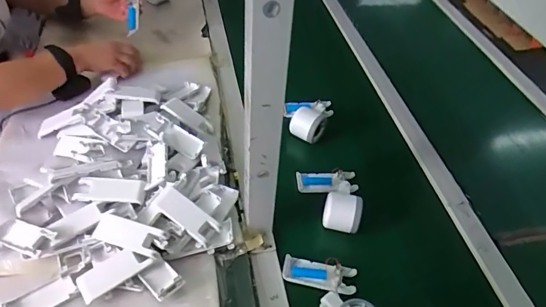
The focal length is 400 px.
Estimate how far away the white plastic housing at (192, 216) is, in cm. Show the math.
Edges: (163, 188), (218, 232)
Real size ≈ 10.0 cm
Size in the image = √((218 − 163)² + (232 − 188)²) = 70 px
Depth = focal length × real size ÷ size in the image = 400 × 10.0 ÷ 70 = 57.1 cm
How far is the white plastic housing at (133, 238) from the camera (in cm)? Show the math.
Edges: (92, 232), (160, 254)
Real size ≈ 9.8 cm
Size in the image = √((160 − 92)² + (254 − 232)²) = 71 px
Depth = focal length × real size ÷ size in the image = 400 × 9.8 ÷ 71 = 55.2 cm
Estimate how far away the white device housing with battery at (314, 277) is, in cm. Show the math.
Edges: (282, 270), (356, 288)
Real size ≈ 11.0 cm
Size in the image = √((356 − 282)² + (288 − 270)²) = 76 px
Depth = focal length × real size ÷ size in the image = 400 × 11.0 ÷ 76 = 57.9 cm
